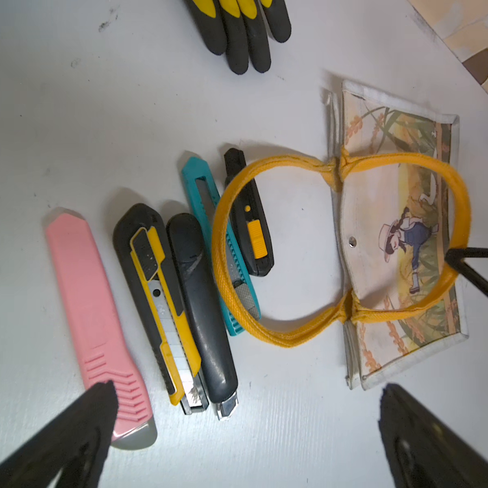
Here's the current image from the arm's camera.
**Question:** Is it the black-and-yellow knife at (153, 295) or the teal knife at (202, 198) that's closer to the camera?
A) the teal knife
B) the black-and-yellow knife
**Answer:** B

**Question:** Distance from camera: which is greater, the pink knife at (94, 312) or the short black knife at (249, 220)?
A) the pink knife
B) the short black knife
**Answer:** B

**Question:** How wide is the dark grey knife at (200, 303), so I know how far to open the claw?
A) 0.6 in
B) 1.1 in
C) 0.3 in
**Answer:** B

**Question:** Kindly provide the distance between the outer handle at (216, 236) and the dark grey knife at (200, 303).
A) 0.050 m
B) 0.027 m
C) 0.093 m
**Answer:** A

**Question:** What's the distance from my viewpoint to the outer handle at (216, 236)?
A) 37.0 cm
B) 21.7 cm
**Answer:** B

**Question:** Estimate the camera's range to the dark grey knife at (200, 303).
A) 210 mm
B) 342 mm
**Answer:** A

